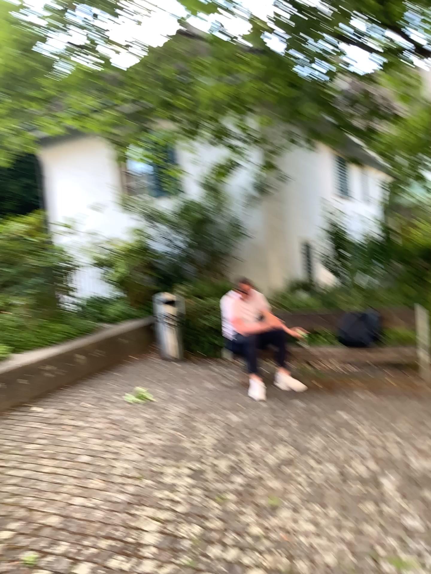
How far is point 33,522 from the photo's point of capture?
246cm

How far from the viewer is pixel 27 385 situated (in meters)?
4.75

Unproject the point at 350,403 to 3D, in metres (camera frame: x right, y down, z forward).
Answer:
(1.08, 0.98, 3.79)

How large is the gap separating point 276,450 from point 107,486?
1.06 meters

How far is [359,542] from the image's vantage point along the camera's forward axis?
6.82ft

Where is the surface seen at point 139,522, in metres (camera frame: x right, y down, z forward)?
(-0.38, 1.21, 2.38)

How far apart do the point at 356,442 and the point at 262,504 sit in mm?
946

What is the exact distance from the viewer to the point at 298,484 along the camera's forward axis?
8.57 feet

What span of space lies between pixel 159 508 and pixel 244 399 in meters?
1.74

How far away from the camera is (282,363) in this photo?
4836mm

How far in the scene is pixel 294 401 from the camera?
3.95 meters

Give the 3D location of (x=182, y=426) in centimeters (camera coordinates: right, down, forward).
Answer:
(-25, 110, 362)

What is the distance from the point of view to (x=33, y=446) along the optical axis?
345 centimetres

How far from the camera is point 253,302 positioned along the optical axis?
15.9 feet

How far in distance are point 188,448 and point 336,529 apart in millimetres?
1257

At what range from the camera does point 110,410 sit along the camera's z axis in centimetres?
409
